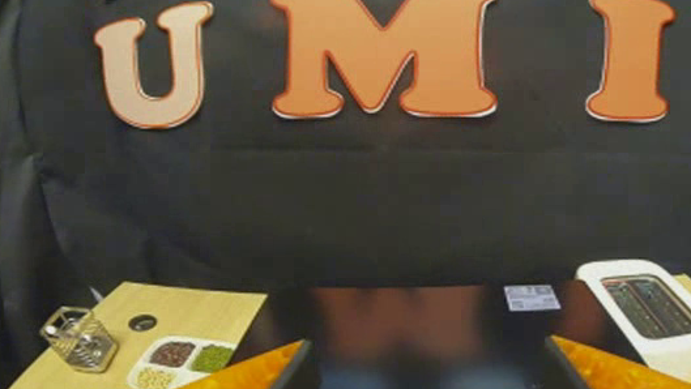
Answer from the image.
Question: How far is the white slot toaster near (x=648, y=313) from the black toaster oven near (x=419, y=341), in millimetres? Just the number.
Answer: 293

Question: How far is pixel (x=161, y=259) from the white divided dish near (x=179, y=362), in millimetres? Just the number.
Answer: 430

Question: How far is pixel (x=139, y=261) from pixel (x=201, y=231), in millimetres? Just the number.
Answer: 242

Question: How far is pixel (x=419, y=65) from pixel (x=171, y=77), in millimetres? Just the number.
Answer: 485

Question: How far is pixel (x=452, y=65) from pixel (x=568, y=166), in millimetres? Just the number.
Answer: 296

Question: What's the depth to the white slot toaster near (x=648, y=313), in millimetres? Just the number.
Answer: 397

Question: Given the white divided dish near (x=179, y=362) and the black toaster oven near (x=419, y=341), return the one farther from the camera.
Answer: white divided dish

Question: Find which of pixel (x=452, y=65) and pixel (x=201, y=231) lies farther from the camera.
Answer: pixel (x=201, y=231)

